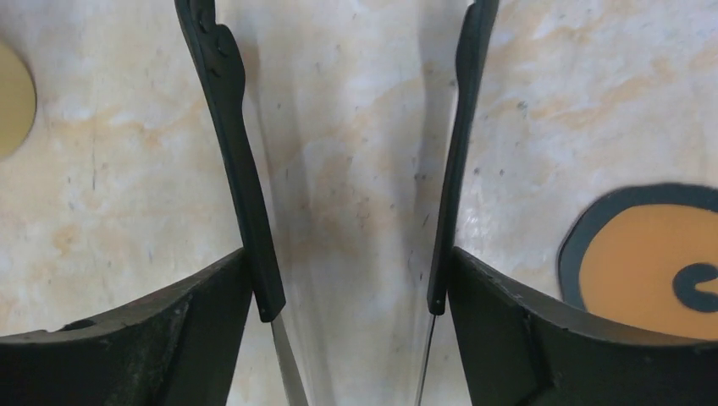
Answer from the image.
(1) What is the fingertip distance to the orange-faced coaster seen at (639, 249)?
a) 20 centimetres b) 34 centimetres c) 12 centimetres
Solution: c
